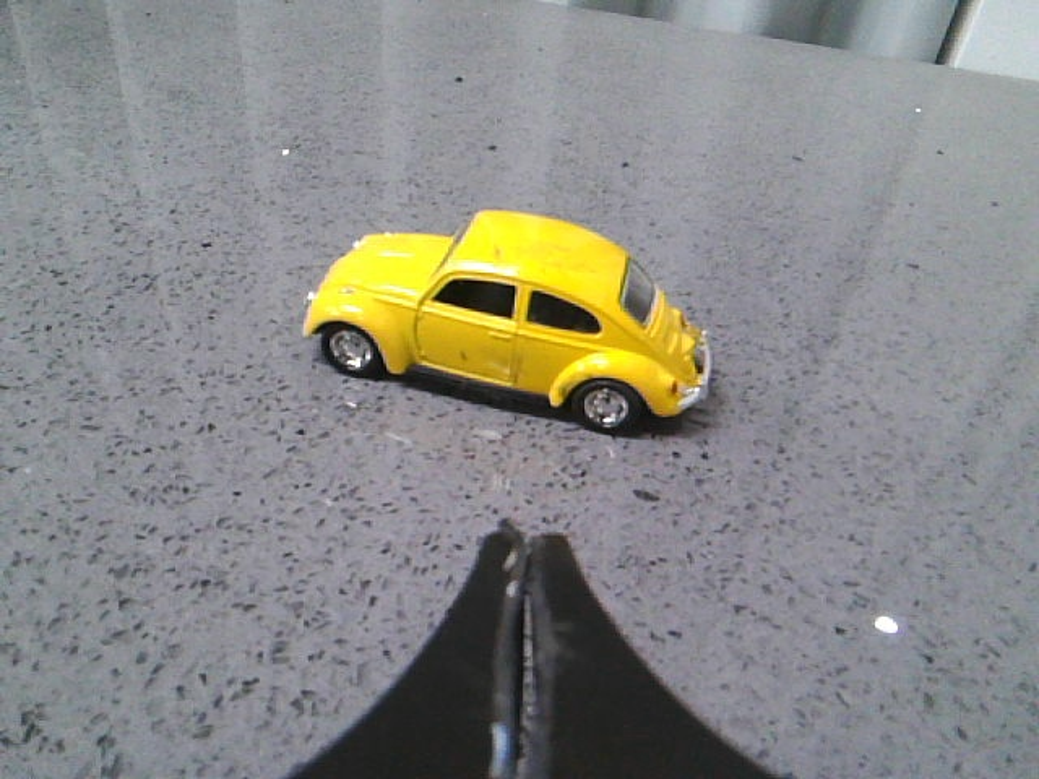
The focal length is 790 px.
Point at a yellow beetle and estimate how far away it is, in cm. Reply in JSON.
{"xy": [531, 304], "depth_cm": 19.6}
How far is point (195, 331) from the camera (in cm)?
22.4
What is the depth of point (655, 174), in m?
0.352
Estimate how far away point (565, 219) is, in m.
0.307
